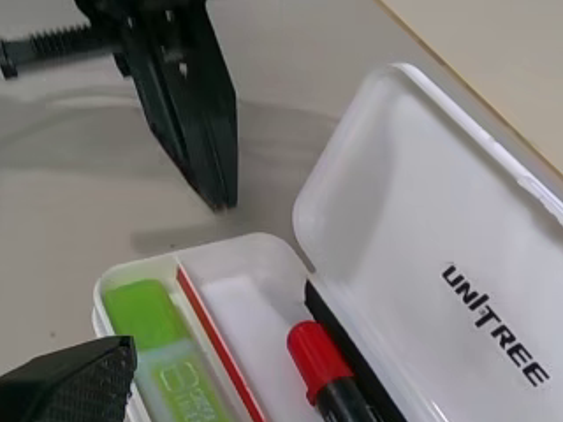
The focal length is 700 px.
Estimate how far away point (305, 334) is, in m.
0.27
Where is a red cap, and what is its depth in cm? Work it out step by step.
Position in the image: (317, 357)
Edge pixels: (299, 368), (334, 345)
Span in the image = sqrt((334 - 299)^2 + (368 - 345)^2) = 42 px
Physical span: about 1.6 cm
Depth = focal length * physical span / span in the image = 700 * 1.6 / 42 = 26.7 cm
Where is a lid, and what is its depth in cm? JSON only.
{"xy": [477, 296], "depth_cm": 23.4}
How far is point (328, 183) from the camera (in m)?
0.28
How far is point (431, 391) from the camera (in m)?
0.25
